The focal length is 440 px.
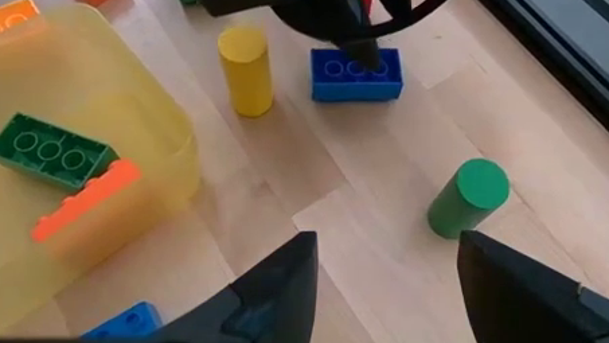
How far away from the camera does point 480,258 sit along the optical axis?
0.296 ft

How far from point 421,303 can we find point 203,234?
0.14 metres

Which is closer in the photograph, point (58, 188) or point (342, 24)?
point (342, 24)

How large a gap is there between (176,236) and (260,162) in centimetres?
7.2

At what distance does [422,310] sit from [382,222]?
0.06 m

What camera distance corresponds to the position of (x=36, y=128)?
0.963 ft

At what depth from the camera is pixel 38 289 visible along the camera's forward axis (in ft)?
0.83

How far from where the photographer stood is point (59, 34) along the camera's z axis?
302 millimetres

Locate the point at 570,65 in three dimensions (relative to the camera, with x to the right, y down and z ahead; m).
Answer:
(0.206, -0.082, 0.320)

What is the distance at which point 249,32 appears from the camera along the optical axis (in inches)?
10.74

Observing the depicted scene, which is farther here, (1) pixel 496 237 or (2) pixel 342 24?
(1) pixel 496 237

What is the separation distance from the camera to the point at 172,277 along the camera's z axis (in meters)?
0.27

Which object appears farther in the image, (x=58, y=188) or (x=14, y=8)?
(x=14, y=8)

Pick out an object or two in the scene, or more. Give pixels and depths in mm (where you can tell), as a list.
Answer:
- green studded bar (49,151): 284 mm
- orange flat bar (86,201)
- upright green cylinder (468,198): 228 mm
- upright yellow plastic cylinder (246,70): 270 mm

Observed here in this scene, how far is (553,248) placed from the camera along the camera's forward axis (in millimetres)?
277

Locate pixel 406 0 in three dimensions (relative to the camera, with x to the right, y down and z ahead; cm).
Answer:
(6.6, -11.0, 27.8)

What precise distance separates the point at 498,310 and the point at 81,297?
0.831 ft

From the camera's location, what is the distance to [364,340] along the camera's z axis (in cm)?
25.4
